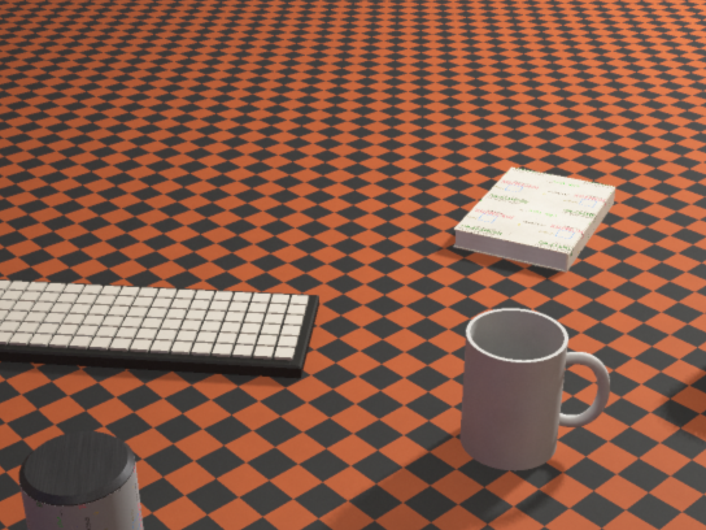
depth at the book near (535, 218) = 122.3 centimeters
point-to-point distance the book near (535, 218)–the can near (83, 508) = 68.4 centimeters
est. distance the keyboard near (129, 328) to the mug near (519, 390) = 39.0 centimeters
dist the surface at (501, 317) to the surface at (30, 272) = 53.5 centimeters
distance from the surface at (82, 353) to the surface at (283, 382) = 18.6 centimeters
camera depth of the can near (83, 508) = 68.5 centimeters
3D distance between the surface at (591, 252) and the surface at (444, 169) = 26.7 centimeters
